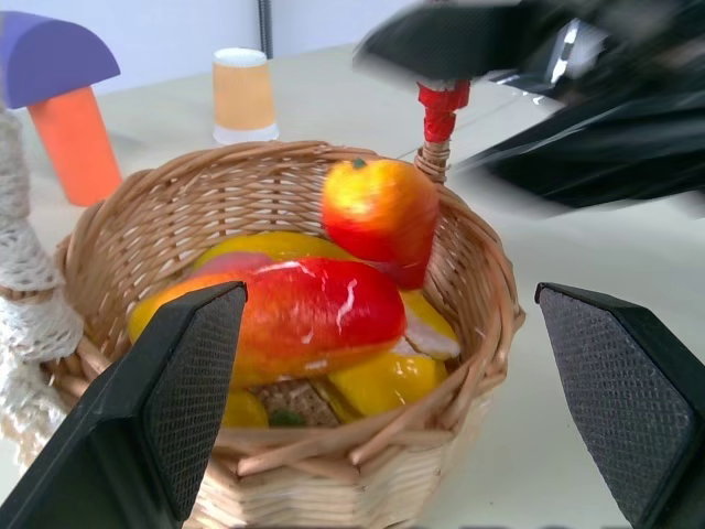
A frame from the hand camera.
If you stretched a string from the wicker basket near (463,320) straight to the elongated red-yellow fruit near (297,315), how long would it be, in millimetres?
Roughly 93 millimetres.
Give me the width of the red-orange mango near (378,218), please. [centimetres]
Roughly 5 centimetres.
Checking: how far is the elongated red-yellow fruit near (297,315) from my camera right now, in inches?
Roughly 7 inches.
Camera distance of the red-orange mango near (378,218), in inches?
Roughly 7 inches.
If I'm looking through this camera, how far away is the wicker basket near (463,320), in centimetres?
Roughly 22 centimetres.
